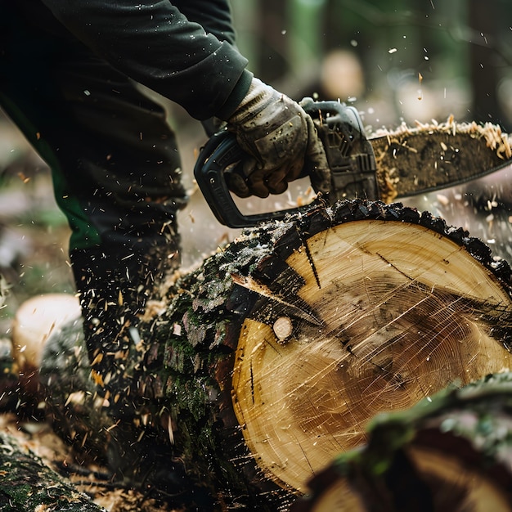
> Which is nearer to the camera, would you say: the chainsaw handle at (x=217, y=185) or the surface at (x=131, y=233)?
chainsaw handle at (x=217, y=185)
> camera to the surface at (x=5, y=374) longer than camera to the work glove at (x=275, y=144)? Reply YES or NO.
YES
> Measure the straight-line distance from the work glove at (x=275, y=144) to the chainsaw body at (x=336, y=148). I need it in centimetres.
9.5
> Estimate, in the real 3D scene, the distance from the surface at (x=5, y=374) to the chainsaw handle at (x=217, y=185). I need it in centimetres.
48.4
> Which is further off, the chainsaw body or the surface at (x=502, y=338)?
chainsaw body
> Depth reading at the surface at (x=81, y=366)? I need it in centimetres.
115.7
